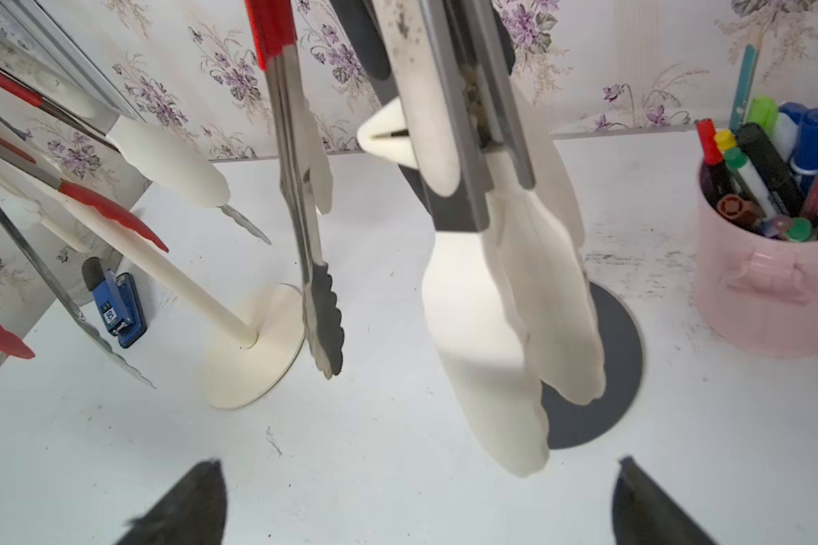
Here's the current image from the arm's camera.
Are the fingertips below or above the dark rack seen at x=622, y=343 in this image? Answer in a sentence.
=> The fingertips appear below the dark rack seen at x=622, y=343 in the image.
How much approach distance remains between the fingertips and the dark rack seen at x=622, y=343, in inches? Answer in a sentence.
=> Projected onto the approach axis, the distance from the fingertips to the dark rack seen at x=622, y=343 comes to 8.7 in.
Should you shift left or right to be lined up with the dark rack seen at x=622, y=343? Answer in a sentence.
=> The lateral correction needed for the dark rack seen at x=622, y=343 is to the right.
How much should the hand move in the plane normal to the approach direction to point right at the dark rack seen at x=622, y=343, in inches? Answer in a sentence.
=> The alignment correction needed for the dark rack seen at x=622, y=343 in the gripper's frame is 6.3 in right and 5.8 in down.
